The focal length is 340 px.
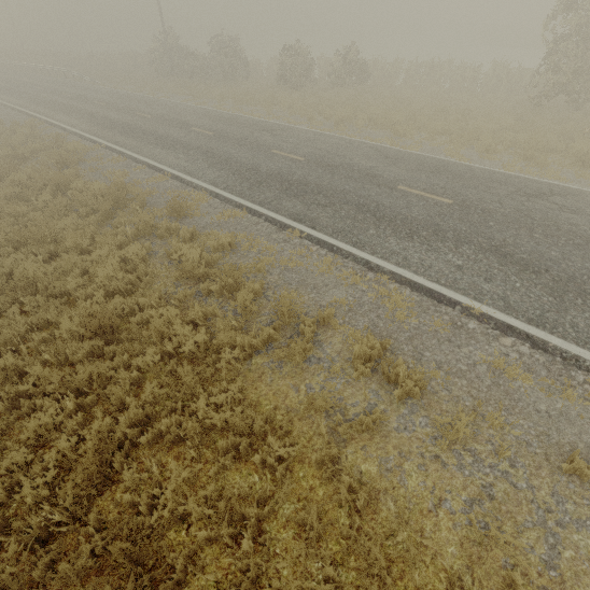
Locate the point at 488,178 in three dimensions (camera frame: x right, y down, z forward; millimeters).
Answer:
(6246, -3754, 11002)

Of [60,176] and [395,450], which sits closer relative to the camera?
[395,450]

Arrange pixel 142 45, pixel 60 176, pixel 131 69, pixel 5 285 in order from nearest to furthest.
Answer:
pixel 5 285 → pixel 60 176 → pixel 131 69 → pixel 142 45

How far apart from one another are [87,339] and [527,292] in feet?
27.3

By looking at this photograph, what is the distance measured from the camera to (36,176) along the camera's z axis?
1241cm

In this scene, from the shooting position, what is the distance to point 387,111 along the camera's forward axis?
1817 cm

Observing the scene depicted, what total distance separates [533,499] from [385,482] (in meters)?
1.73

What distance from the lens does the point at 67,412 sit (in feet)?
17.2

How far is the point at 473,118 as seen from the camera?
17.3 m

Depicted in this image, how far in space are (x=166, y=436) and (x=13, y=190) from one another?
11686 mm

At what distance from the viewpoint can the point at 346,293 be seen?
722cm

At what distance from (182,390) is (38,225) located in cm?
789

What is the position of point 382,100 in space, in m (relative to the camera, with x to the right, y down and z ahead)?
(5.38, -11.80, 21.12)

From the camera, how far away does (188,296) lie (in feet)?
24.4

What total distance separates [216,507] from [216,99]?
81.7 feet

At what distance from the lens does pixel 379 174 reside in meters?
11.5

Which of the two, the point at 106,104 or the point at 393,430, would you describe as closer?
the point at 393,430

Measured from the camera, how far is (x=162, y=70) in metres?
30.9

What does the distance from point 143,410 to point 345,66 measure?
2640 cm

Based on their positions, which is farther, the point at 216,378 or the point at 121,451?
the point at 216,378

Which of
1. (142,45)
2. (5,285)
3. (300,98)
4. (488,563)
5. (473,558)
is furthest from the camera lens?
(142,45)

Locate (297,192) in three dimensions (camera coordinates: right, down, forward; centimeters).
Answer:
(10, -319, 1082)

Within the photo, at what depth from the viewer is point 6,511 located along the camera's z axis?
4.48 meters
